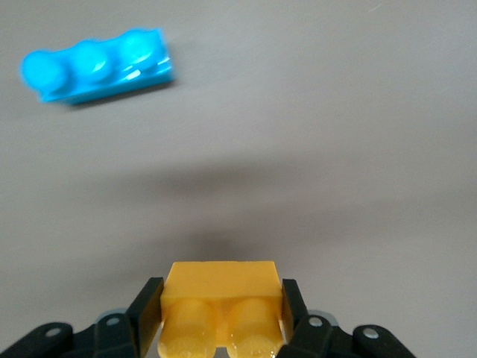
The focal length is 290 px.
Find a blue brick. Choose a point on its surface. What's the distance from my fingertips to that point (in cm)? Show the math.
Where the fingertips would meet: pixel (222, 291), depth ≈ 16.4 cm
Blue brick: pixel (97, 64), depth ≈ 19.2 cm
Ahead = object depth − fingertip depth = 19.2 − 16.4 = 2.8 cm
Right of the fingertips ≈ -8.6 cm
Down from the fingertips ≈ -14.1 cm
Distance = √(ahead² + right² + down²) = √(2.8² + (-8.6)² + (-14.1)²) = 16.8 cm
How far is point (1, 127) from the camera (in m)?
0.24
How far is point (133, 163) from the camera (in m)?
0.26
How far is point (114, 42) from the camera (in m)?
0.19
